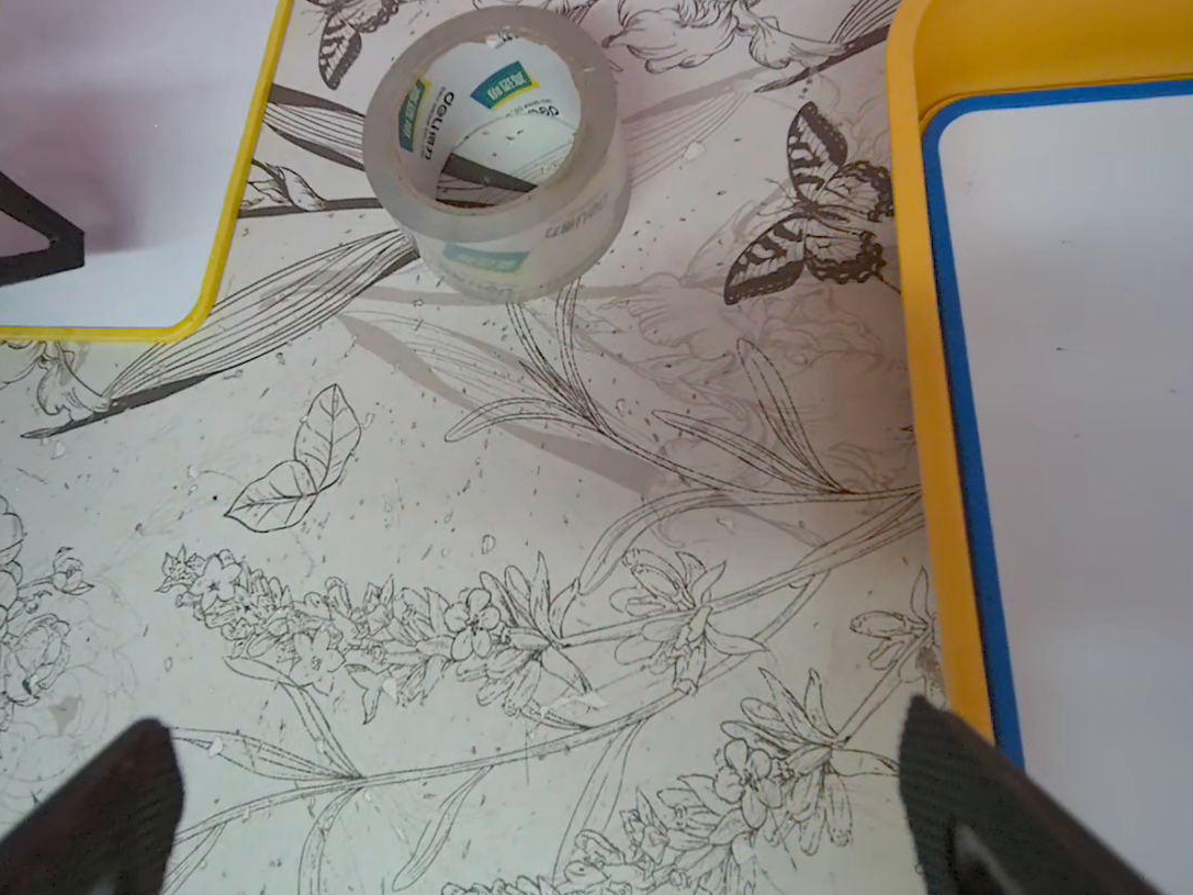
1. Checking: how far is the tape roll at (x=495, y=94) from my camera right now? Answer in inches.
13.1 in
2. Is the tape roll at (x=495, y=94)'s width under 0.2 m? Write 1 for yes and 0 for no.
1
